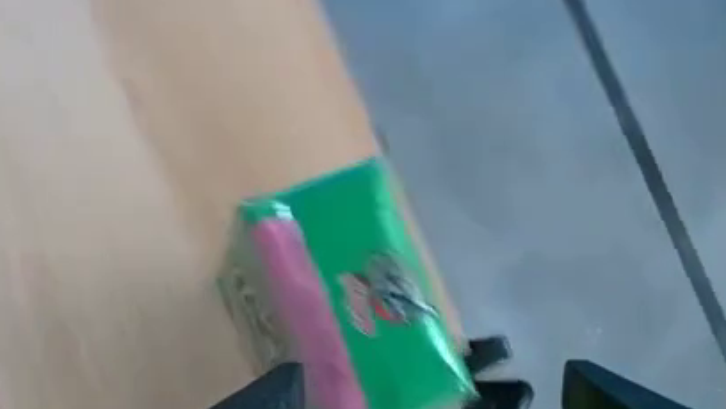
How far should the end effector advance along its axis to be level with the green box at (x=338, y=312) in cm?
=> 3.7
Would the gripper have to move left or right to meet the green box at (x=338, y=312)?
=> left
